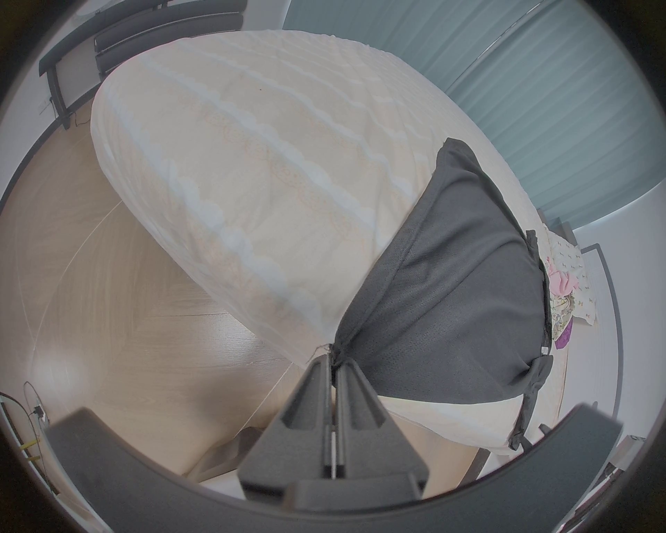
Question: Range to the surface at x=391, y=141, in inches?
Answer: 7.4 inches

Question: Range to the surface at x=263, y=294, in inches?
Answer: 4.5 inches

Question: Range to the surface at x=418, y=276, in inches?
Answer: 5.2 inches

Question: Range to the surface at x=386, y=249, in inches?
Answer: 5.1 inches

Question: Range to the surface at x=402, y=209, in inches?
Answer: 6.0 inches

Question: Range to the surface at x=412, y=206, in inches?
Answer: 6.3 inches

